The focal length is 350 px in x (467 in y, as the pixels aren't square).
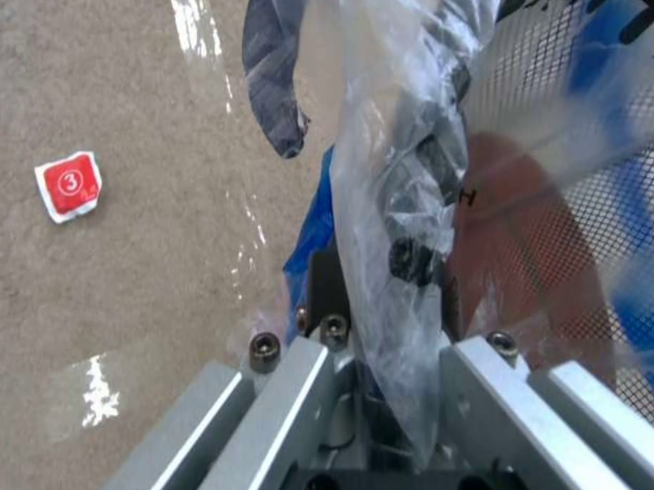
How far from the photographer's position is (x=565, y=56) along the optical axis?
15.9 cm

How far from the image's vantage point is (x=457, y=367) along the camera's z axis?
0.276 ft

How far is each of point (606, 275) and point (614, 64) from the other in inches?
3.39

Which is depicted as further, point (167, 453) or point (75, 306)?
point (75, 306)

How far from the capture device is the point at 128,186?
333 millimetres

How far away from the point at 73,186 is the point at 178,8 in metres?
0.188

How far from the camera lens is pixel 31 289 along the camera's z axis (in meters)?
0.290

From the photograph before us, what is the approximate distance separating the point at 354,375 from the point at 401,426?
0.051ft

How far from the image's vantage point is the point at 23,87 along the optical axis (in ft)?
1.045

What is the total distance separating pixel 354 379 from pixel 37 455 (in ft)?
1.016

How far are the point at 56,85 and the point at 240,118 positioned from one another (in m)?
0.174

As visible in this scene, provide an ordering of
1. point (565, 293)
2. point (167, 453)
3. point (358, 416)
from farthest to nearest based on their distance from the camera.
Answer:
point (565, 293) → point (358, 416) → point (167, 453)

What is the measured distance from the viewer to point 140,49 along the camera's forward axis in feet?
1.191

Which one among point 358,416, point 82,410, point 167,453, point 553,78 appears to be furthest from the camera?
point 82,410

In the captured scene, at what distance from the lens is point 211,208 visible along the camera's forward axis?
356 millimetres

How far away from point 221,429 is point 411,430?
0.155 feet

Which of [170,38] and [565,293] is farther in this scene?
[170,38]

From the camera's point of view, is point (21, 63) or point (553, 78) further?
point (21, 63)

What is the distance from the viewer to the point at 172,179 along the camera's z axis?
13.70 inches

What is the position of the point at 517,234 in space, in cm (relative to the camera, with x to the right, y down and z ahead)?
(11.7, -0.5, 21.4)

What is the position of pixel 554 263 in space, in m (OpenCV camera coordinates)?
(0.134, 0.008, 0.205)

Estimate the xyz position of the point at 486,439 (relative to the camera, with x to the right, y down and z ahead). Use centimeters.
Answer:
(3.5, 3.2, 7.6)

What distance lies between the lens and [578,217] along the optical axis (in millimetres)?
195
